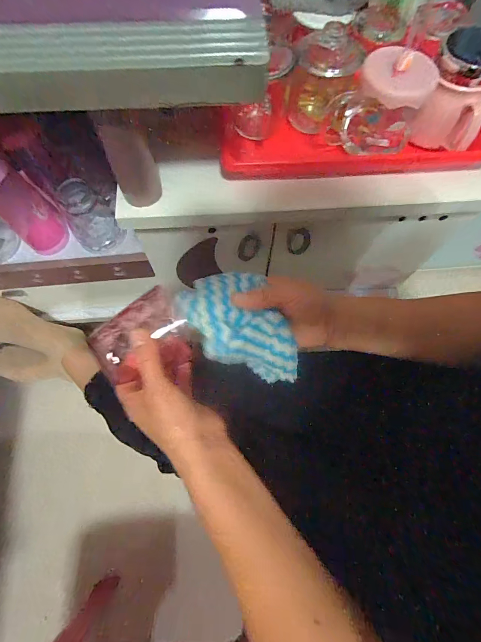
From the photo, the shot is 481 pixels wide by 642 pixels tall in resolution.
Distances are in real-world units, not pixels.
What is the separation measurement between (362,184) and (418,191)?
8.2 cm

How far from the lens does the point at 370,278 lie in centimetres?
70.5

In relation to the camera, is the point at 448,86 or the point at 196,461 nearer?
the point at 196,461

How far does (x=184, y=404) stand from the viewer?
273 mm

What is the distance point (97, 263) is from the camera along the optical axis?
0.555m

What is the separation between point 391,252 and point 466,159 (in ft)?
0.806

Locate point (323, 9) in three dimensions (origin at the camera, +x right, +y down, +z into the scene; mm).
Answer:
(105, -398, 407)

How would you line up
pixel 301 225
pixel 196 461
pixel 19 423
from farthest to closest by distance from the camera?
pixel 19 423
pixel 301 225
pixel 196 461

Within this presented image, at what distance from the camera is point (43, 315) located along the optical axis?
2.255 ft

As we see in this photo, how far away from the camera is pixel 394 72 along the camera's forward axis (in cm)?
36.0

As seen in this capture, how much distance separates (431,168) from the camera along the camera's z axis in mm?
432

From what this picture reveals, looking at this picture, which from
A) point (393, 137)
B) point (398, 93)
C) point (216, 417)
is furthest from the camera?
point (393, 137)

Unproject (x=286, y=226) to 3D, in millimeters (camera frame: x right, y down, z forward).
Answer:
(74, -152, 515)

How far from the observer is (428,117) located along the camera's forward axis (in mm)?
408

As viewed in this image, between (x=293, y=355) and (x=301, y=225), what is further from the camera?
(x=301, y=225)

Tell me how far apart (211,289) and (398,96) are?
13.00 inches

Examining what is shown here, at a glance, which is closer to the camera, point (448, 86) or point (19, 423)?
point (448, 86)

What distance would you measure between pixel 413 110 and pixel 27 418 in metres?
0.862

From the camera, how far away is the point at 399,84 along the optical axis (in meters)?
0.370

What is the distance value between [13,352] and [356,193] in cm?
70.0

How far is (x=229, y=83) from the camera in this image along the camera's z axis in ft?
1.228

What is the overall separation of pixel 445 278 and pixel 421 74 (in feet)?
2.251

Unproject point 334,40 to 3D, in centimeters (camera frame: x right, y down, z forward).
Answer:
(11.2, -33.4, 38.1)
